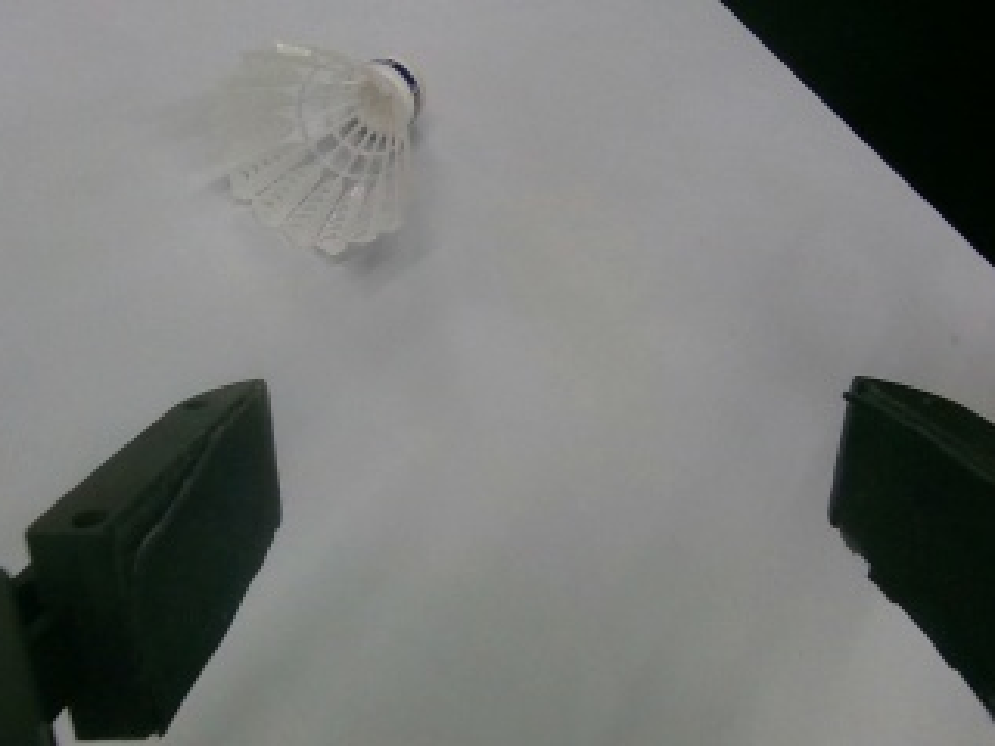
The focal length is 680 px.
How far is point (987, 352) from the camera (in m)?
0.345
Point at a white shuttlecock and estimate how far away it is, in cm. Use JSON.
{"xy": [315, 110], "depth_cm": 24.7}
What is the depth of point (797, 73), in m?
0.404
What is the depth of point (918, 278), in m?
0.351
